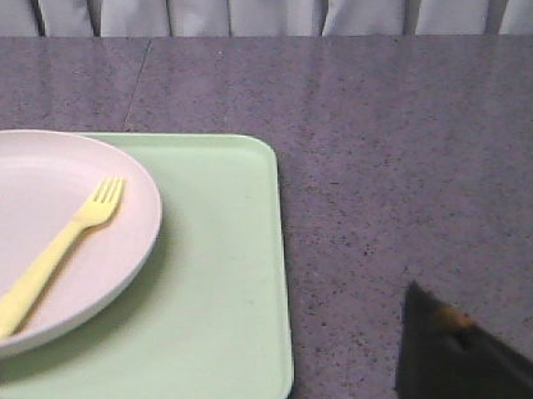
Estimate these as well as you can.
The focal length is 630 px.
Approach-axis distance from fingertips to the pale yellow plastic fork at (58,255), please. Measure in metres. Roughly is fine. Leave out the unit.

0.27

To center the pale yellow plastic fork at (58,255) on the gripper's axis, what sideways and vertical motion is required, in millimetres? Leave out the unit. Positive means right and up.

-84, -119

